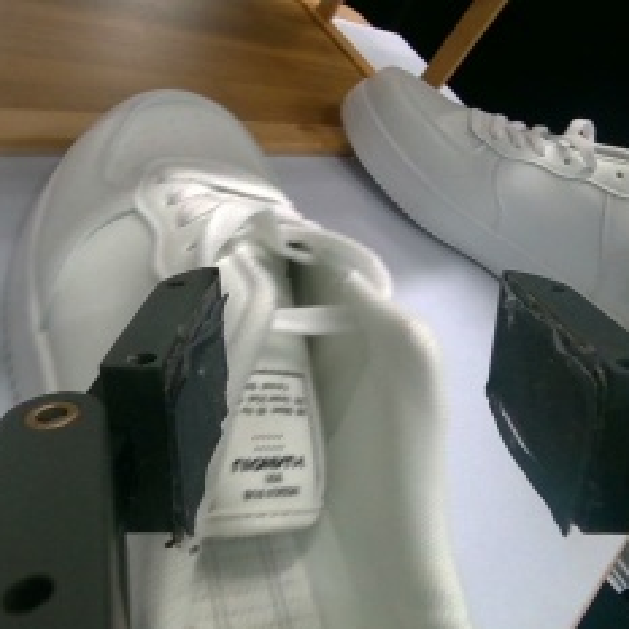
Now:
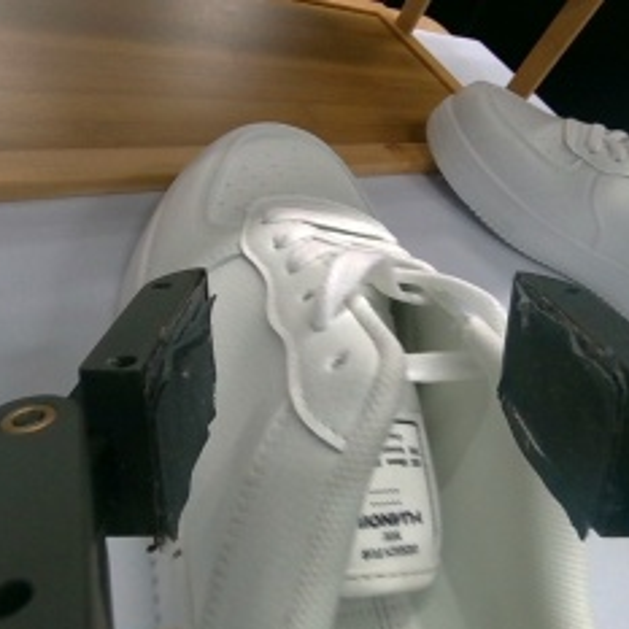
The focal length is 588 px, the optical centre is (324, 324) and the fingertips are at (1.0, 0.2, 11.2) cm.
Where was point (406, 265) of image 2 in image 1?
[292, 223]
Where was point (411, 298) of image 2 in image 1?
[300, 256]
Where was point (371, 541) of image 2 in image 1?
[252, 483]
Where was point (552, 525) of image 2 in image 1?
[418, 458]
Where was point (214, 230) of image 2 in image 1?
[109, 189]
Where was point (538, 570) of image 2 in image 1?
[408, 505]
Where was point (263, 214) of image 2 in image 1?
[158, 174]
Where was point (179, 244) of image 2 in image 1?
[74, 202]
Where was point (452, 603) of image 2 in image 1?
[334, 542]
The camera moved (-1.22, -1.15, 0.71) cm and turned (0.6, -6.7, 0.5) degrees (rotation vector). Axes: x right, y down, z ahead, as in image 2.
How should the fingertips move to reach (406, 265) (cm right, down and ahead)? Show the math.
In image 1: (292, 223)
Lens distortion: small
Corrected for the turn = (292, 223) rotated by (-0.6, 6.7, -0.5) degrees = (360, 229)
Disparity in x = 360 - 406 = -46 px
Pixels from centre = 360 - 324 = 36 px
Depth = (focal length * move right - pixels from centre * move ahead) / disparity = (588 * (-1.22) - 36 * 0.71) / (-46) = (-717.36 - 25.56) / (-46) = -742.92 / (-46) = 16.2 cm
Right of the camera = (x - centre x) * depth / focal length = (406 - 324) * 16.2 / 588 = 2.3 cm
Down from the camera = (y - centre y) * depth / focal length = (265 - 324) * 16.2 / 588 = -1.6 cm
Offset = (right, down, depth) - fingertips = (2.3, -1.6, 16.2) - (1.0, 0.2, 11.2) = (1.3, -1.8, 5.0) cm
Would closing now pinch that exact spot? no
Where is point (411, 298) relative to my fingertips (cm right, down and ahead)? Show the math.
In image 1: (300, 256)
Lens distortion: small
Corrected for the turn = (300, 256) rotated by (-0.6, 6.7, -0.5) degrees = (368, 262)
Disparity in x = 368 - 411 = -43 px
Pixels from centre = 368 - 324 = 44 px
Depth = (focal length * move right - pixels from centre * move ahead) / disparity = (588 * (-1.22) - 44 * 0.71) / (-43) = (-717.36 - 31.24) / (-43) = -748.6 / (-43) = 17.4 cm
Right of the camera = (x - centre x) * depth / focal length = (411 - 324) * 17.4 / 588 = 2.6 cm
Down from the camera = (y - centre y) * depth / focal length = (298 - 324) * 17.4 / 588 = -0.8 cm
Offset = (right, down, depth) - fingertips = (2.6, -0.8, 17.4) - (1.0, 0.2, 11.2) = (1.6, -1.0, 6.2) cm
Would closing now pinch that exact spot? no
